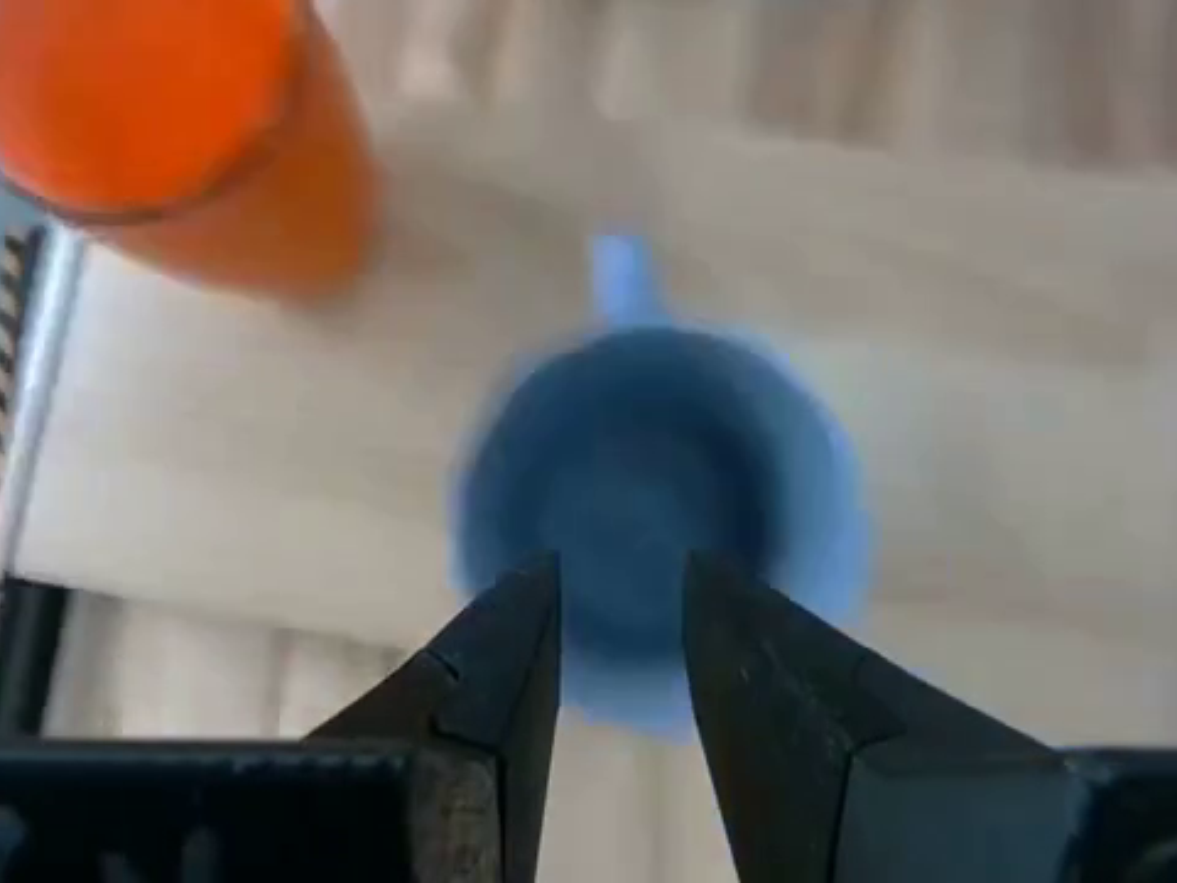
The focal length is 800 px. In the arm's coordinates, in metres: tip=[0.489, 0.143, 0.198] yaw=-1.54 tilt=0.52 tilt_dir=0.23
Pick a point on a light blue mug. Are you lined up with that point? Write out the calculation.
Light blue mug: at (660, 452)
Where the gripper would land: (648, 582)
Gap right in the picture ~ 0.005 m
Gap up in the picture ~ 0.030 m
Picture right, in the arm's axes = (cos(yaw), sin(yaw)) = (cos(-1.54), sin(-1.54)) = (0.031, -1.000)
Picture up, in the arm's axes = (-sin(yaw), cos(yaw)) = (1.000, 0.031)
Move = gap right * picture right + gap up * picture up = 0.005 * (0.031, -1.000) + 0.030 * (1.000, 0.031) = (0.030, -0.004) m
Goal = tip + move = (0.489, 0.143) + (0.030, -0.004) = (0.519, 0.139) m
Distance to move = sqrt(0.030**2 + (-0.004)**2) = 0.030 m
Lined up (within 0.02 m)? 0.030 >= 0.02, so no
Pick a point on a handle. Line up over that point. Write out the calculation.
Handle: at (628, 293)
Where the gripper would land: (648, 582)
Gap right in the picture ~ -0.004 m
Gap up in the picture ~ 0.099 m
Picture right, in the arm's axes = (cos(yaw), sin(yaw)) = (cos(-1.54), sin(-1.54)) = (0.031, -1.000)
Picture up, in the arm's axes = (-sin(yaw), cos(yaw)) = (1.000, 0.031)
Move = gap right * picture right + gap up * picture up = -0.004 * (0.031, -1.000) + 0.099 * (1.000, 0.031) = (0.099, 0.007) m
Goal = tip + move = (0.489, 0.143) + (0.099, 0.007) = (0.588, 0.150) m
Distance to move = sqrt(0.099**2 + 0.007**2) = 0.099 m
Already lined up (within 0.02 m)? 0.099 >= 0.02, so no
